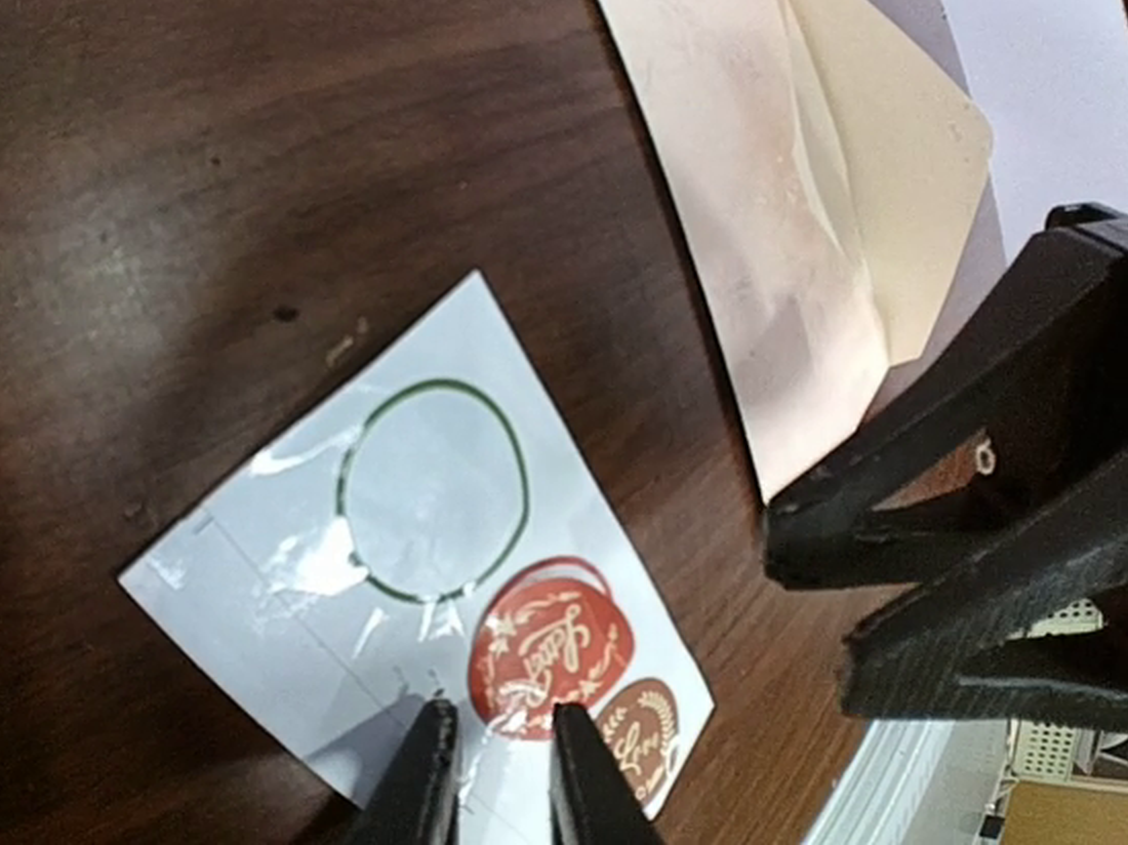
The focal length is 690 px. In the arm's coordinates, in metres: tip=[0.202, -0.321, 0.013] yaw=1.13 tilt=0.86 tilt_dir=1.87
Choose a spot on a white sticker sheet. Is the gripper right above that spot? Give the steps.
White sticker sheet: pixel (316, 581)
Going straight down, the gripper lands at: (472, 717)
Error right in the image: about -0.026 m
Error up in the image: about 0.024 m
Image right, in the arm's axes = (cos(yaw), sin(yaw)) = (cos(1.13), sin(1.13)) = (0.427, 0.904)
Image up, in the arm's axes = (-sin(yaw), cos(yaw)) = (-0.904, 0.427)
Move = error right * image right + error up * image up = -0.026 * (0.427, 0.904) + 0.024 * (-0.904, 0.427) = (-0.033, -0.013) m
New position = tip + move = (0.202, -0.321) + (-0.033, -0.013) = (0.169, -0.334) m
Length of the move = sqrt((-0.033)^2 + (-0.013)^2) = 0.035 m
Lined up (within 0.02 m)? 0.035 >= 0.02, so no
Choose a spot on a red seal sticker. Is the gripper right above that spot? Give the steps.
Red seal sticker: pixel (532, 653)
Going straight down, the gripper lands at: (472, 717)
Error right in the image: about 0.013 m
Error up in the image: about 0.008 m
Image right, in the arm's axes = (cos(yaw), sin(yaw)) = (cos(1.13), sin(1.13)) = (0.427, 0.904)
Image up, in the arm's axes = (-sin(yaw), cos(yaw)) = (-0.904, 0.427)
Move = error right * image right + error up * image up = 0.013 * (0.427, 0.904) + 0.008 * (-0.904, 0.427) = (-0.002, 0.015) m
New position = tip + move = (0.202, -0.321) + (-0.002, 0.015) = (0.200, -0.306) m
Length of the move = sqrt((-0.002)^2 + 0.015^2) = 0.015 m
Lined up (within 0.02 m)? 0.015 < 0.02, so yes
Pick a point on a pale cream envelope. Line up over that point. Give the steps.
Pale cream envelope: pixel (790, 212)
Going straight down, the gripper lands at: (472, 717)
Error right in the image: about 0.107 m
Error up in the image: about 0.107 m
Image right, in the arm's axes = (cos(yaw), sin(yaw)) = (cos(1.13), sin(1.13)) = (0.427, 0.904)
Image up, in the arm's axes = (-sin(yaw), cos(yaw)) = (-0.904, 0.427)
Move = error right * image right + error up * image up = 0.107 * (0.427, 0.904) + 0.107 * (-0.904, 0.427) = (-0.051, 0.142) m
New position = tip + move = (0.202, -0.321) + (-0.051, 0.142) = (0.151, -0.179) m
Length of the move = sqrt((-0.051)^2 + 0.142^2) = 0.151 m
Lined up before moving (within 0.02 m)? 0.151 >= 0.02, so no
